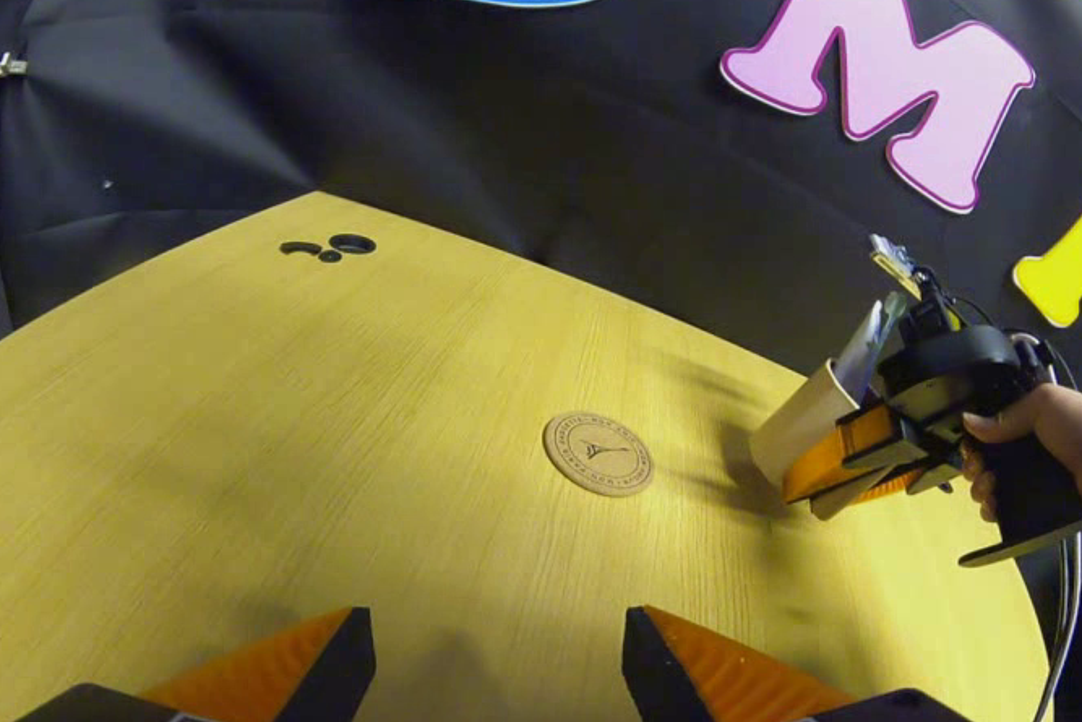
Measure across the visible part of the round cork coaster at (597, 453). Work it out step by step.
Real size ~ 8.9 cm
Edges: (545, 427), (650, 480)
Apparent size = sqrt((650 - 545)**2 + (480 - 427)**2) = 118 px
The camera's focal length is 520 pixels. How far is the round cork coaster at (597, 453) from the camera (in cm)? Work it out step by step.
Distance from the camera = focal length * real size / apparent size = 520 * 8.9 / 118 = 39.2 cm
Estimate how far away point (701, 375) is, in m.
0.530
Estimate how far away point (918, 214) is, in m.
0.430
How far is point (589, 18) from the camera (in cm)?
38.1
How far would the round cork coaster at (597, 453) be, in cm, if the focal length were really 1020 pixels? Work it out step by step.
Distance from the camera = focal length * real size / apparent size = 1020 * 8.9 / 118 = 76.9 cm
